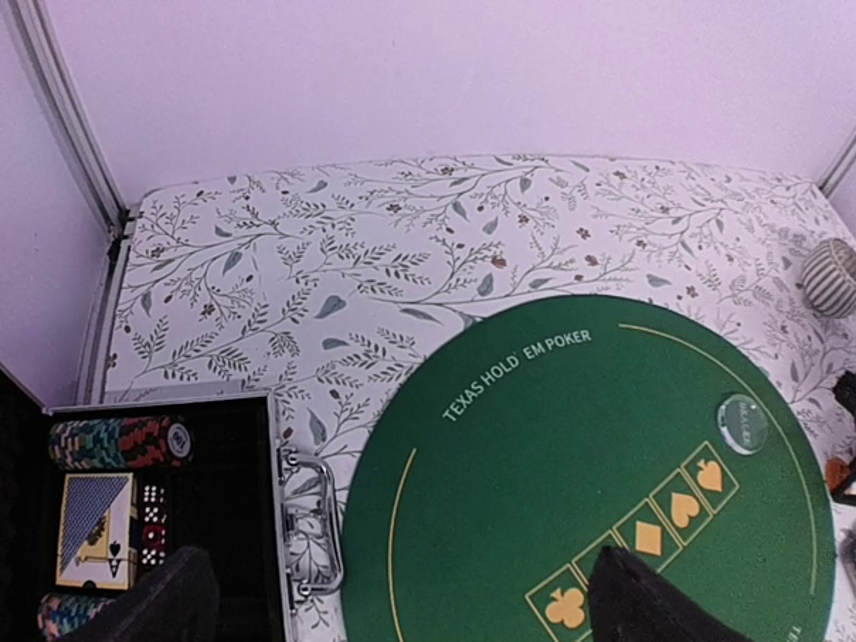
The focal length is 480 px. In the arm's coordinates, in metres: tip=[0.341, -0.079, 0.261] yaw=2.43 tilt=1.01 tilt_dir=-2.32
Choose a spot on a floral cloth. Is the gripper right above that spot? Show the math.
Floral cloth: pixel (309, 284)
Spot straight below the gripper: (381, 599)
Gap right in the image ≈ -0.073 m
Gap up in the image ≈ 0.275 m
Image right, in the arm's axes = (cos(yaw), sin(yaw)) = (cos(2.43), sin(2.43)) = (-0.757, 0.653)
Image up, in the arm's axes = (-sin(yaw), cos(yaw)) = (-0.653, -0.757)
Move = gap right * image right + gap up * image up = -0.073 * (-0.757, 0.653) + 0.275 * (-0.653, -0.757) = (-0.124, -0.256) m
Target = tip + move = (0.341, -0.079) + (-0.124, -0.256) = (0.217, -0.335) m
Length of the move = sqrt((-0.124)^2 + (-0.256)^2) = 0.284 m
Lined up (within 0.02 m)? 0.284 >= 0.02, so no
